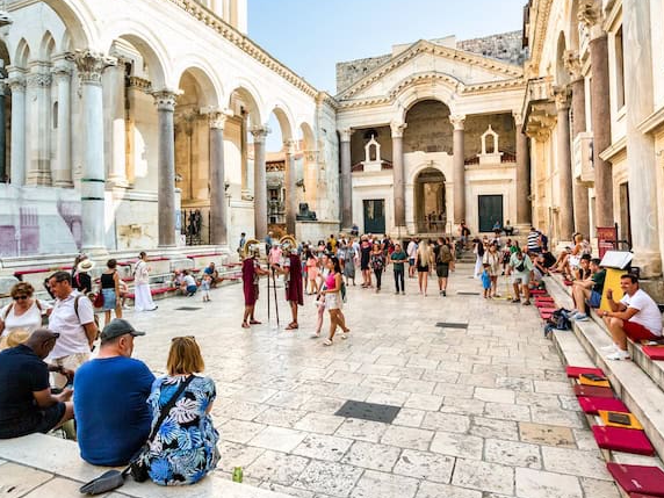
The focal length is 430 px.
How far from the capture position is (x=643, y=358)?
4.89 m

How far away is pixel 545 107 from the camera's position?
15.5 meters

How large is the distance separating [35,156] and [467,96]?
77.6 ft

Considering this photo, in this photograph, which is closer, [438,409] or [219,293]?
[438,409]

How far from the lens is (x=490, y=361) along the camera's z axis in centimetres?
629

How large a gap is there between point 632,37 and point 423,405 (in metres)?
6.82

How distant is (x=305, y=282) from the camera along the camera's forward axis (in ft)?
49.9

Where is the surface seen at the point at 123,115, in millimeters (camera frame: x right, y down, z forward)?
(-8395, -5386, 17418)

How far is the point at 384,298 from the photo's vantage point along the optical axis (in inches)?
483

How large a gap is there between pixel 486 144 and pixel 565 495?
3098 cm

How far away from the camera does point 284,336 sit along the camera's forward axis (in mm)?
8225

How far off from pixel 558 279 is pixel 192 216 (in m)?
17.3

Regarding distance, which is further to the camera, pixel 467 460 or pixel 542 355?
pixel 542 355

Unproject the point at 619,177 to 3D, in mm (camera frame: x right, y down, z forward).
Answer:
(6104, -1531, 9131)

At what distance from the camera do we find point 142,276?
432 inches

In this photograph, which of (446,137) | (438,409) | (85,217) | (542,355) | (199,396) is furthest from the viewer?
(446,137)

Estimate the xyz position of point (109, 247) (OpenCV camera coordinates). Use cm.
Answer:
(-813, -5, 1587)

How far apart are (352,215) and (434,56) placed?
469 inches

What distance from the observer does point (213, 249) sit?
18.5m

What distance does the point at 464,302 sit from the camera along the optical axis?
37.3 feet

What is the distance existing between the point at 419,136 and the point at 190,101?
1759cm

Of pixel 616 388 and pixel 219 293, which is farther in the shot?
pixel 219 293

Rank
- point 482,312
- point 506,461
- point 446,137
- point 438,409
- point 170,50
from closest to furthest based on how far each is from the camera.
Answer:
1. point 506,461
2. point 438,409
3. point 482,312
4. point 170,50
5. point 446,137
